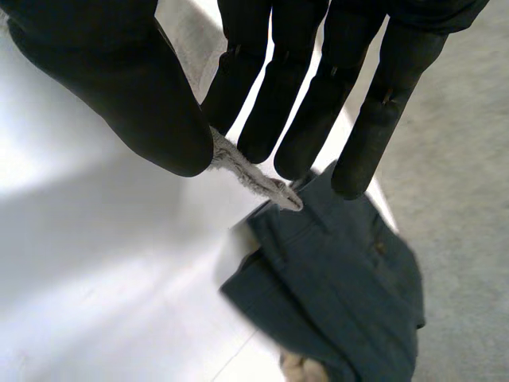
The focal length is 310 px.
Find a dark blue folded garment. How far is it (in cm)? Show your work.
Location: (334, 295)
Edge pixels: (258, 209), (415, 366)
Apparent span = √((415 − 258)² + (366 − 209)²) = 222 px
True span ≈ 22.0 cm
Depth = focal length × true span ÷ apparent span = 310 × 22.0 ÷ 222 = 30.7 cm
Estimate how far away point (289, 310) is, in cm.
30.6
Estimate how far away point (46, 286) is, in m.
0.237
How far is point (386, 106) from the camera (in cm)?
11.5
